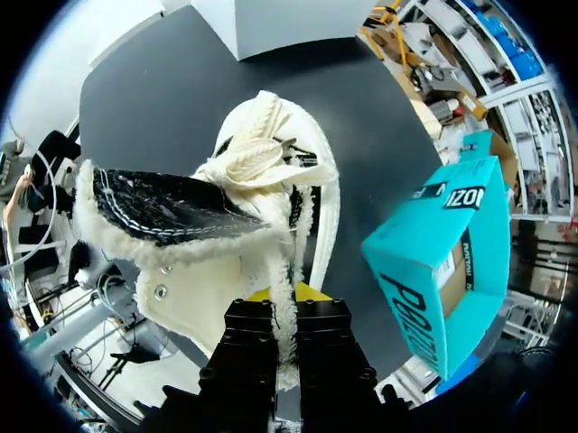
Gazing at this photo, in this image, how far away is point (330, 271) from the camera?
0.286 m

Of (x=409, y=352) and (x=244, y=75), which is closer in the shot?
(x=244, y=75)

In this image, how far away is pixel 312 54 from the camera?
0.900 ft

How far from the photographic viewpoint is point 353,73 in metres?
0.287

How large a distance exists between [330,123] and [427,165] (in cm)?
22.9

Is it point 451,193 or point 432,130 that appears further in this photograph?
point 432,130

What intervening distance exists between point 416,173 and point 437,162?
87 millimetres

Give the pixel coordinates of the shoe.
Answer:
[272,189]

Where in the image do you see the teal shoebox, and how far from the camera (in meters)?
(442, 262), 0.139 meters

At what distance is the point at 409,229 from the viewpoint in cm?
22.5

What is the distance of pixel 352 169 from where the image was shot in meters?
0.288

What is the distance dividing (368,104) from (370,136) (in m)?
0.070

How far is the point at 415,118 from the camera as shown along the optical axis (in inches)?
12.21

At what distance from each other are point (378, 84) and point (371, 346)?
1.807 ft

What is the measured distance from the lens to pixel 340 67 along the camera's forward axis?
28.3 cm

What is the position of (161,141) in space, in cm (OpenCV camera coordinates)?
(-20.8, -11.8, 24.1)

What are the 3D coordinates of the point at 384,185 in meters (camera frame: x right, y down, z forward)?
(0.161, -0.049, 0.297)

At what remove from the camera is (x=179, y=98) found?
0.792ft
